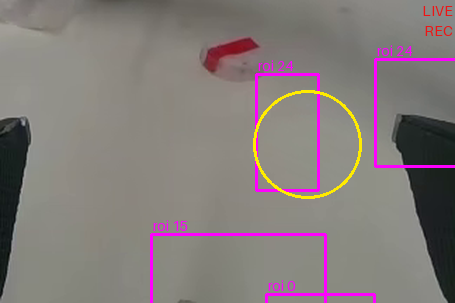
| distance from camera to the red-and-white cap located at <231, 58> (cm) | 32.5 |
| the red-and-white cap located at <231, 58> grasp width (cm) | 2.5 |
